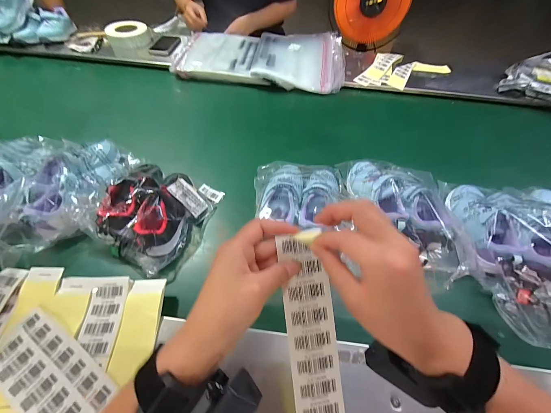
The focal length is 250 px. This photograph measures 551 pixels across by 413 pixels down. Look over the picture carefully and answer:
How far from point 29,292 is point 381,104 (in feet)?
3.019

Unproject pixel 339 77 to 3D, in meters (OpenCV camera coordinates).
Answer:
(0.207, -0.419, 0.797)

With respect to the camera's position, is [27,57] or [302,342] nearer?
[302,342]

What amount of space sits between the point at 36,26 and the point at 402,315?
51.41 inches

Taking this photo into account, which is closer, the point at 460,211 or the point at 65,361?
the point at 65,361

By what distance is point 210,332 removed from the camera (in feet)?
0.654

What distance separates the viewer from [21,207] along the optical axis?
0.424 meters

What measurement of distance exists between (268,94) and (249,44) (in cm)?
26.5

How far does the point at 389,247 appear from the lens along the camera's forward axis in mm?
186

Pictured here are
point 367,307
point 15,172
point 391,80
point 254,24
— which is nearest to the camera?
point 367,307

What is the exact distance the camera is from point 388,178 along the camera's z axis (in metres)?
0.478

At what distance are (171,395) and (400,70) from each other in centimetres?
101.9

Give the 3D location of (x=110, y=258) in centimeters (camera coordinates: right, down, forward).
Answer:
(-30.5, 9.7, 45.6)

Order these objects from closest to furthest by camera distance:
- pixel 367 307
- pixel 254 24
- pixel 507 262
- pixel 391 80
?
pixel 367 307
pixel 507 262
pixel 391 80
pixel 254 24

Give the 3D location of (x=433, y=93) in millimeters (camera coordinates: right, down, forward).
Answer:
(507, -361, 790)

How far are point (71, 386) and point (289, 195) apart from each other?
40.5 centimetres

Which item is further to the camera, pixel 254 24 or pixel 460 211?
pixel 254 24

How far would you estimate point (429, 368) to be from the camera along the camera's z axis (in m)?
0.194

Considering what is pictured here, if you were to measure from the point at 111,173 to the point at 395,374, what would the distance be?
22.21 inches

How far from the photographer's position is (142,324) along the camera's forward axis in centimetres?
35.8

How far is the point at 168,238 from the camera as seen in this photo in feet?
1.441

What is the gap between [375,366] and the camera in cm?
24.0

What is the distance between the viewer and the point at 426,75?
846mm
